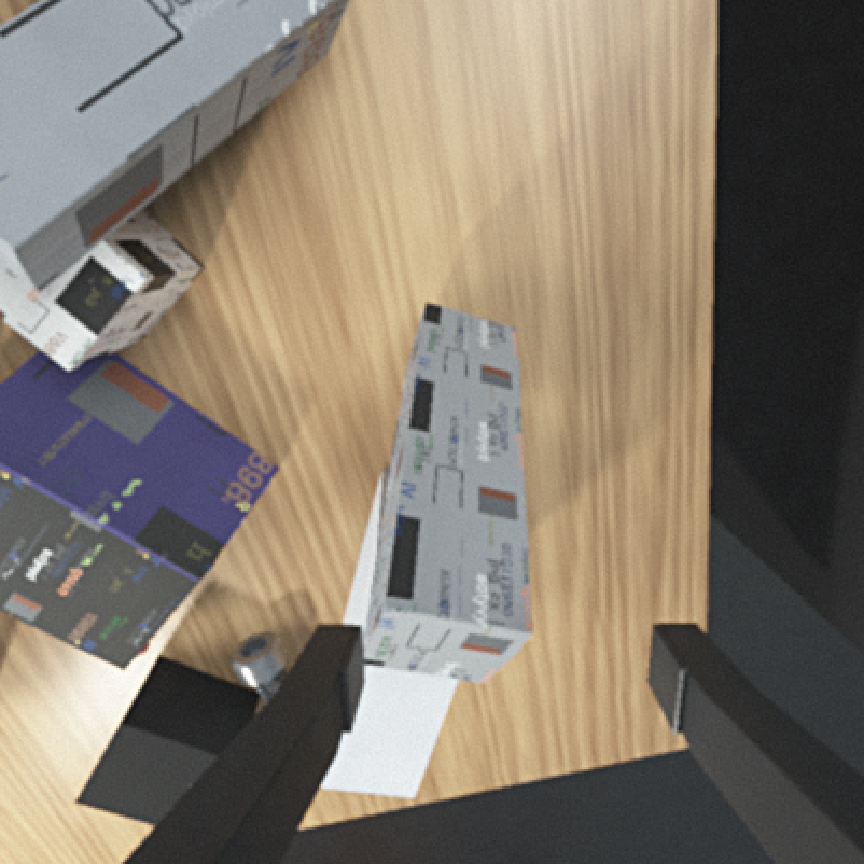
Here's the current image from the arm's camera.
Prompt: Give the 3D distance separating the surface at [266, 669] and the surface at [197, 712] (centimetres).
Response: Roughly 5 centimeters.

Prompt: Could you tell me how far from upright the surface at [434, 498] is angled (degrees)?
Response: Roughly 26°.

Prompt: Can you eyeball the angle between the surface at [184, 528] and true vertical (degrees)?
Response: Roughly 41°.

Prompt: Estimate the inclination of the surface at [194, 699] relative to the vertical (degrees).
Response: Roughly 0°.

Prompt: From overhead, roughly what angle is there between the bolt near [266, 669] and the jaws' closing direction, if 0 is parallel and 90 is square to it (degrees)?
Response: Roughly 76°.

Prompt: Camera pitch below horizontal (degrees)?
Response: Roughly 70°.

